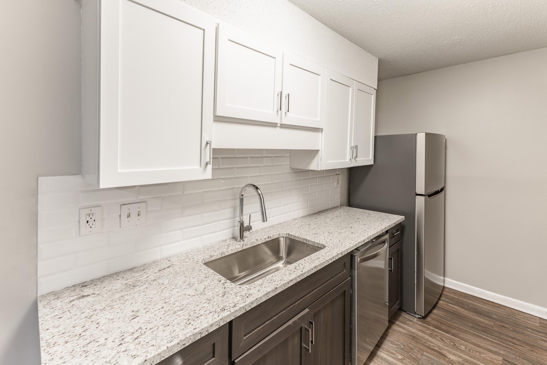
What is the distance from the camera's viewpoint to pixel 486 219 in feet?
8.96

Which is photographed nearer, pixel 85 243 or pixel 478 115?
pixel 85 243

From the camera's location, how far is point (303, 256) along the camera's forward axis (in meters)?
1.80

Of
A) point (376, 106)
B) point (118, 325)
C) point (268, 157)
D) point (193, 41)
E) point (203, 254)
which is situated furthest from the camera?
point (376, 106)

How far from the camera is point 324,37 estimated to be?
1.98m

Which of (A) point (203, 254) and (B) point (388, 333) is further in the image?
(B) point (388, 333)

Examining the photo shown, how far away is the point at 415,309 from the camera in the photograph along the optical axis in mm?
2445

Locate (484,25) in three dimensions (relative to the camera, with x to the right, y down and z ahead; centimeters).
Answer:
(151, -113, 197)

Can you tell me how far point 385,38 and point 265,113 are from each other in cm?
140

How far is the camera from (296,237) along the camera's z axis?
6.04 ft

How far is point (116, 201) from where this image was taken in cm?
127

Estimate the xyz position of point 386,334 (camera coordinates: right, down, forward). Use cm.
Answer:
(92, 123, 224)

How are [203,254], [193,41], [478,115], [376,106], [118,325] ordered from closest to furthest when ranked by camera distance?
[118,325] < [193,41] < [203,254] < [478,115] < [376,106]

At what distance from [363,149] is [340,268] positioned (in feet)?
4.04

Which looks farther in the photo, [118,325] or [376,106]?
[376,106]

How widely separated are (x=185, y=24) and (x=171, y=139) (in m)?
0.48

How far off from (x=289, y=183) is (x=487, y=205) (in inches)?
81.3

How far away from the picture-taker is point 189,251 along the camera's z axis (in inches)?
60.9

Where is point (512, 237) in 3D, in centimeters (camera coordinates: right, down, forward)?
(226, 52, 260)

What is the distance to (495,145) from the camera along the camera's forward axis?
2.65 m

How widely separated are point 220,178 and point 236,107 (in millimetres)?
507

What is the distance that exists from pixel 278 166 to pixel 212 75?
0.97m

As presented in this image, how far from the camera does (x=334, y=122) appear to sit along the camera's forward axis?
6.73 feet
